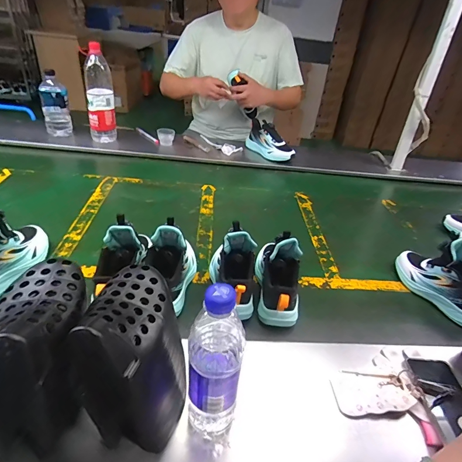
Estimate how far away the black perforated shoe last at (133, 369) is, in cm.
41.2
